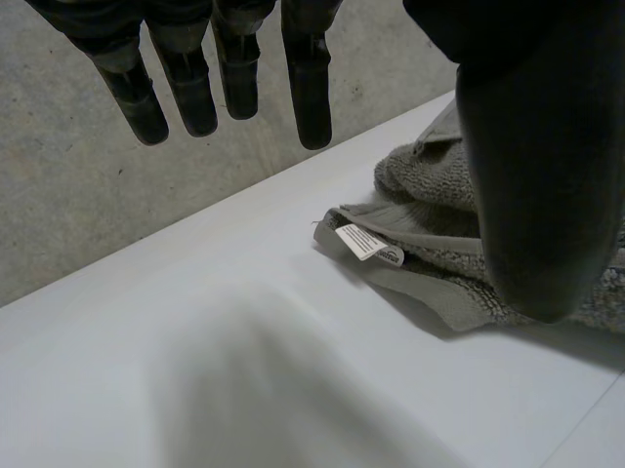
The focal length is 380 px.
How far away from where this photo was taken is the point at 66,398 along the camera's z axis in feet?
0.986

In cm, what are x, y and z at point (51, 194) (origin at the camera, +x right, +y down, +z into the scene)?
(-34.0, -5.6, 49.3)

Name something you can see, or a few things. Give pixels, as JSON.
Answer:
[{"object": "small white label", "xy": [369, 244]}]

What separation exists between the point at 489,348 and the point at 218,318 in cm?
21.8

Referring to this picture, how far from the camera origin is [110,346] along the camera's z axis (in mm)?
346

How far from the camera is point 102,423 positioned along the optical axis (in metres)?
0.267

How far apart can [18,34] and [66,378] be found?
15.70 inches

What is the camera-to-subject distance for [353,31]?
0.659 meters

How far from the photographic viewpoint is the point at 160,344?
32.9 cm

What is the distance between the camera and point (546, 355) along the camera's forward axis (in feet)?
0.745

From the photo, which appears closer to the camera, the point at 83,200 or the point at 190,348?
the point at 190,348

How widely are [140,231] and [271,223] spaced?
217 millimetres

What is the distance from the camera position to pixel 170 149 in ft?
1.816

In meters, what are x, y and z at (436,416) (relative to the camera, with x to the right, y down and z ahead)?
(0.068, 0.100, 0.211)

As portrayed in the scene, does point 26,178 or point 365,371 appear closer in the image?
point 365,371

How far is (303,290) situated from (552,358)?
0.192 meters

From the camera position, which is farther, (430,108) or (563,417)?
(430,108)

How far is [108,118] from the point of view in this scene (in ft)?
1.662
